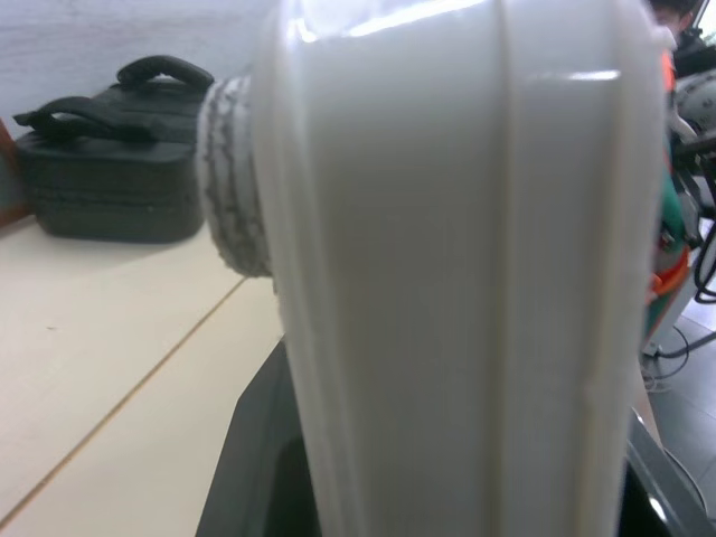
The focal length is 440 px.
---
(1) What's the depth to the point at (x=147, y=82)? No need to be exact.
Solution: 27 in
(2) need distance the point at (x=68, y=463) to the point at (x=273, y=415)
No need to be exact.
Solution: 13 in
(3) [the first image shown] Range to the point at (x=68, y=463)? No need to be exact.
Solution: 12 in
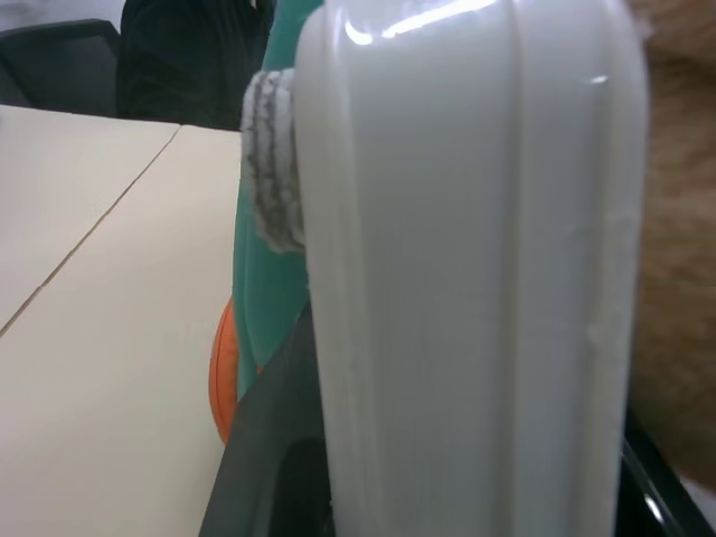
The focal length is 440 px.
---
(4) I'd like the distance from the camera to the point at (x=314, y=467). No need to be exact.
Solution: 2 in
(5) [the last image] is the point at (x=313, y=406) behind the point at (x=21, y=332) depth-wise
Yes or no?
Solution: no
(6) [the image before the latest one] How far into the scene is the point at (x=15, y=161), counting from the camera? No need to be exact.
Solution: 20 in
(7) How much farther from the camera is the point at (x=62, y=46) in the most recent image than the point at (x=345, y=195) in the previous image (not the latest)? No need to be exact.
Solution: 31 in
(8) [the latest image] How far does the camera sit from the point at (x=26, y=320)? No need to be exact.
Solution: 11 in
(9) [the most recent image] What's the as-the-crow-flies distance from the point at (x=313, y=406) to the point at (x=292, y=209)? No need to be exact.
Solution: 1 in
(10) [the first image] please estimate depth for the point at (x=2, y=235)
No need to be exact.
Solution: 20 in
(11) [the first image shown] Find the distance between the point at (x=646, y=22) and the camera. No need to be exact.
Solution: 2 in
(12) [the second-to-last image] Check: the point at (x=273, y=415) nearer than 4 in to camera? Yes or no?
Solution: yes
